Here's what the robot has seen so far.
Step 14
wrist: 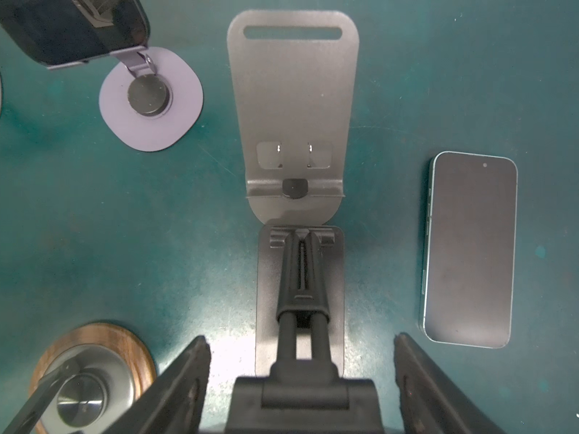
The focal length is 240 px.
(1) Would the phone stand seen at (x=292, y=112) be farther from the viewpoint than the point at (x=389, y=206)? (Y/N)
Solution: N
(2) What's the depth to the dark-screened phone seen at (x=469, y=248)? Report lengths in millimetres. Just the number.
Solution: 205
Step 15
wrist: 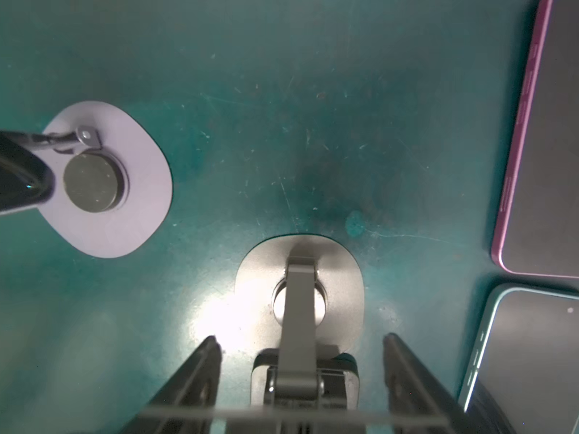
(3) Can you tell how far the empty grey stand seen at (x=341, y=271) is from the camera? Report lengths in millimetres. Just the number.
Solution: 153
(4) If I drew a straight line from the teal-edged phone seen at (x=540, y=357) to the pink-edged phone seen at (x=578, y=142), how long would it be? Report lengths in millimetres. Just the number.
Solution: 124
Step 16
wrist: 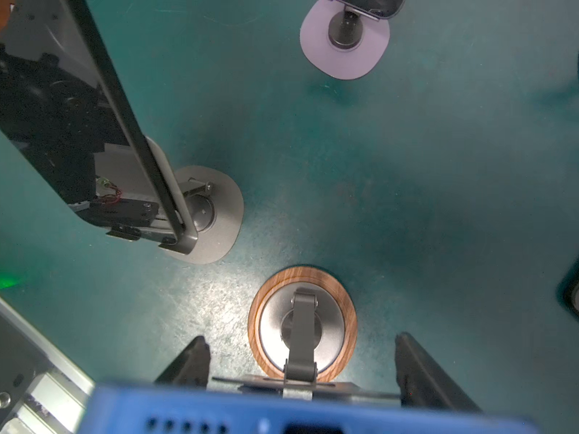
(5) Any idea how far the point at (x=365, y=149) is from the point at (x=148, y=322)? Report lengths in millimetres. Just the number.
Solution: 249
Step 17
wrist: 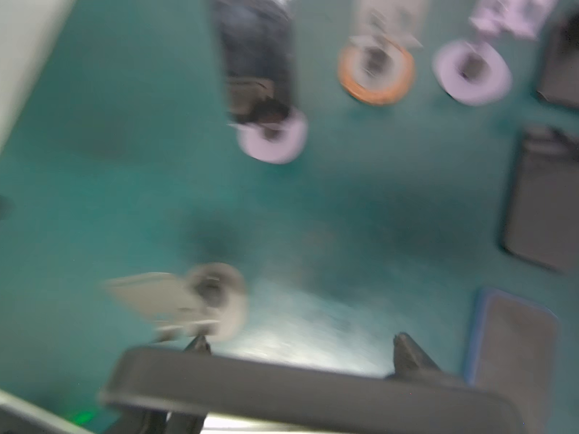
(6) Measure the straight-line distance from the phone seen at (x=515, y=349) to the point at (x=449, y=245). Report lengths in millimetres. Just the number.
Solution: 110
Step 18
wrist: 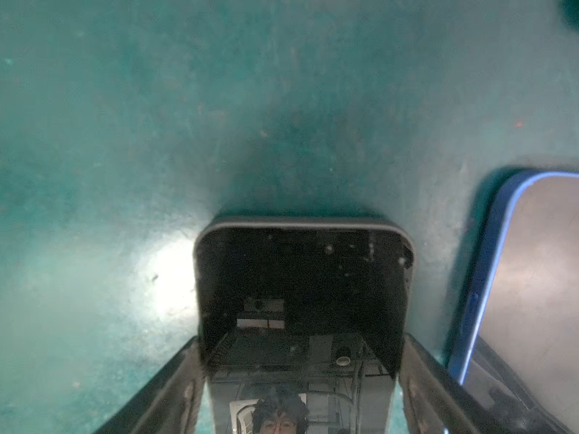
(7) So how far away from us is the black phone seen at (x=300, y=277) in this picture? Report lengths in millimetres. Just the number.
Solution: 85
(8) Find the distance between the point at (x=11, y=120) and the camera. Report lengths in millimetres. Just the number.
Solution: 75
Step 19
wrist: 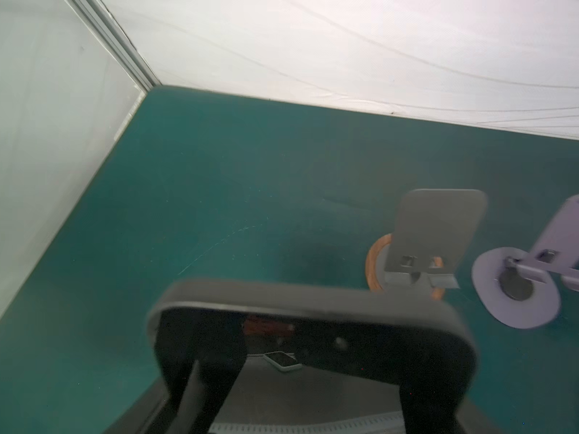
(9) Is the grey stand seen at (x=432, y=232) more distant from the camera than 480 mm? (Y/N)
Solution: N
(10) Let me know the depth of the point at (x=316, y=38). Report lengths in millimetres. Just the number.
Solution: 354
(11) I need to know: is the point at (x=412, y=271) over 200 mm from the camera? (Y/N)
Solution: Y
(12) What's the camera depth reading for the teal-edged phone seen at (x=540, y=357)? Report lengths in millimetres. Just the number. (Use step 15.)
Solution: 154
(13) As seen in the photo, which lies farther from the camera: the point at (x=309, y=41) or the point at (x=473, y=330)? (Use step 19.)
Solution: point at (x=309, y=41)
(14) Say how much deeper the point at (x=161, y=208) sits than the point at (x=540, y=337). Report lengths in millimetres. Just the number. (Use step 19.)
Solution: 142
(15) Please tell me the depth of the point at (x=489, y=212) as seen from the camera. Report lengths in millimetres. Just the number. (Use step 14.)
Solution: 207
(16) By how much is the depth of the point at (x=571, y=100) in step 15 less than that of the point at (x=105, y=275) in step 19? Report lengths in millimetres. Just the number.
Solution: 234
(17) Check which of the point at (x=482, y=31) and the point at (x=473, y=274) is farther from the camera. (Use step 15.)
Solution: point at (x=473, y=274)
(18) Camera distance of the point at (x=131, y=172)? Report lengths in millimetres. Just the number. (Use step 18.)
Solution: 80
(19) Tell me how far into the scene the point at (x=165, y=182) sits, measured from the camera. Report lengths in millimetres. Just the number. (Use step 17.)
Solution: 332
